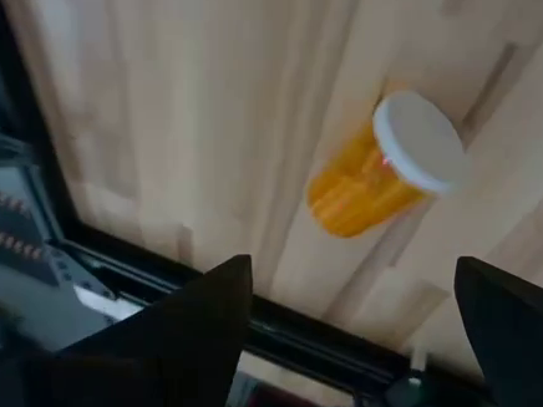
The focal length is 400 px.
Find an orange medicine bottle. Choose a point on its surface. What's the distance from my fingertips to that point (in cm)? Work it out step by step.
Where the fingertips would meet: pixel (362, 278), depth ~ 11.0 cm
Orange medicine bottle: pixel (399, 166), depth ~ 15.6 cm
Forward = object depth - fingertip depth = 15.6 - 11.0 = 4.6 cm
Right of the fingertips ~ 1.8 cm
Down from the fingertips ~ -3.5 cm
Distance = sqrt(forward**2 + right**2 + down**2) = sqrt(4.6**2 + 1.8**2 + (-3.5)**2) = 6.1 cm
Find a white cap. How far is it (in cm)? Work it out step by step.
Location: (417, 140)
Edge pixels: (389, 96), (452, 190)
Span in the image = sqrt((452 - 389)**2 + (190 - 96)**2) = 113 px
Actual span ~ 4.8 cm
Distance from the camera = focal length * actual span / span in the image = 400 * 4.8 / 113 = 17.0 cm
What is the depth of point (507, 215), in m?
0.208
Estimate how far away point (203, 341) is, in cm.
7.1
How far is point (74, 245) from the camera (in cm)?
33.7
